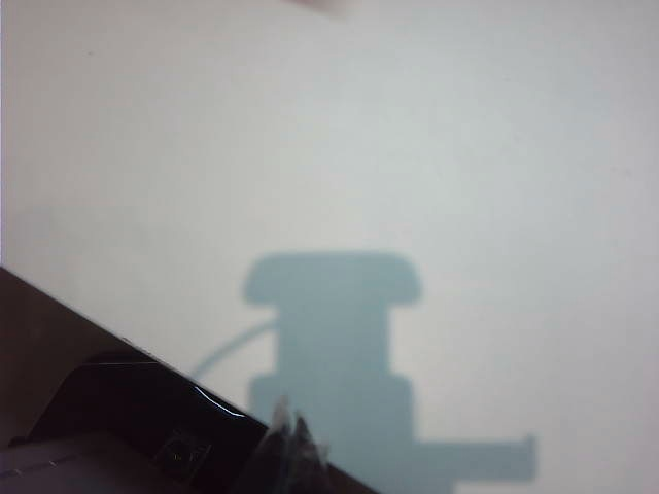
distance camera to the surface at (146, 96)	265 mm
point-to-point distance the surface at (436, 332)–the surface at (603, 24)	198 mm
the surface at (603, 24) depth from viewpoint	263 mm
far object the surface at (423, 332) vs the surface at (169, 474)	the surface at (169, 474)
